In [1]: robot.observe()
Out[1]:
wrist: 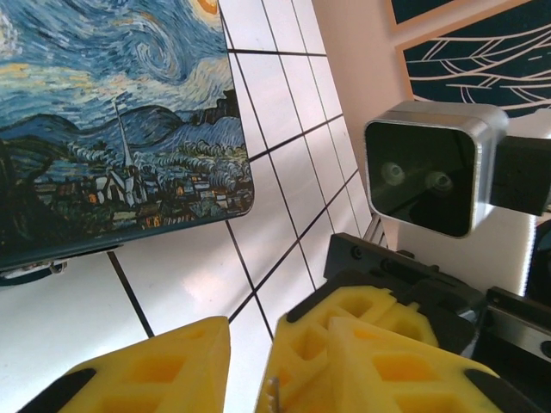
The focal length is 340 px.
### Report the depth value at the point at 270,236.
about 322 millimeters

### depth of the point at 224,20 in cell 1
about 316 millimeters

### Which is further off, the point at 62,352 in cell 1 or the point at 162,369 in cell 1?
the point at 62,352 in cell 1

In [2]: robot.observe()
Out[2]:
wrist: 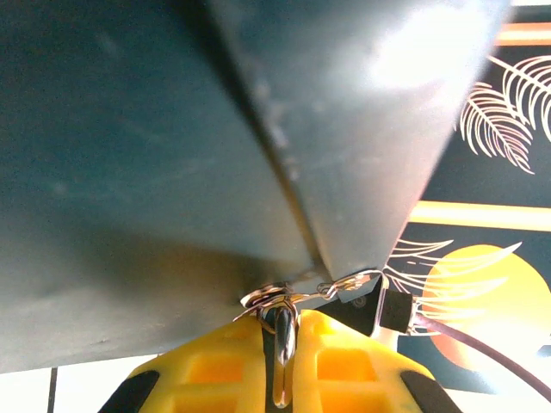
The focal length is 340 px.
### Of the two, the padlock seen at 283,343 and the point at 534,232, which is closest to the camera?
the padlock seen at 283,343

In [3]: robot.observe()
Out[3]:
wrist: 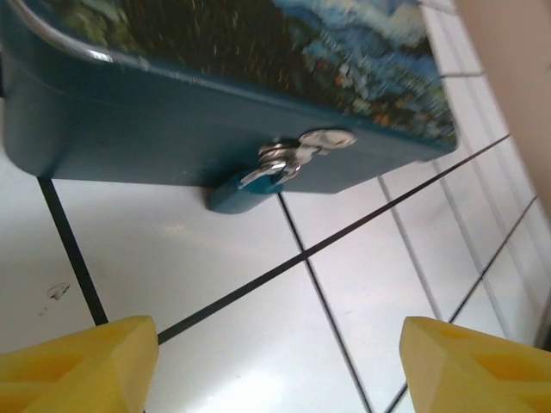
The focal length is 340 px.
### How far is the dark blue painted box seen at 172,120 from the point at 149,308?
about 72 millimeters

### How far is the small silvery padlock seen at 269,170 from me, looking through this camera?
about 128 millimeters

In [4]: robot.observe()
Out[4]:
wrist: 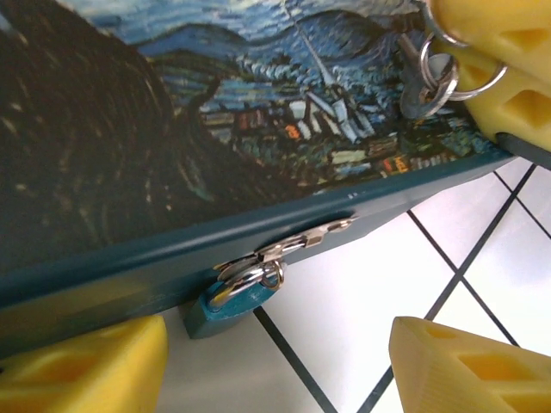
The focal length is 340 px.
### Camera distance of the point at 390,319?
about 142 millimeters

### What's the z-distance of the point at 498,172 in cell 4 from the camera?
about 233 millimeters

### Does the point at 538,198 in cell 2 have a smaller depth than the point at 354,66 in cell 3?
no

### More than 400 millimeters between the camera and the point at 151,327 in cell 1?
no

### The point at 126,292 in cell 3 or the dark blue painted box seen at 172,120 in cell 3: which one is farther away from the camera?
the point at 126,292 in cell 3

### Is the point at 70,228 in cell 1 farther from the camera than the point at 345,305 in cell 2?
no

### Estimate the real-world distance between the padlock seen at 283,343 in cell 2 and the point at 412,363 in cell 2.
about 26 millimeters

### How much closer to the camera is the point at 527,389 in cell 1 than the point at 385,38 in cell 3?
21 millimeters

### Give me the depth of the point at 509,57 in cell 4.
about 62 millimeters

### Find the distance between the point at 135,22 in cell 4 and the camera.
about 56 millimeters

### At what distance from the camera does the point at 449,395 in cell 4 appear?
about 64 millimeters

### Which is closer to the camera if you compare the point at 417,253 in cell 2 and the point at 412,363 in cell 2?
the point at 412,363 in cell 2

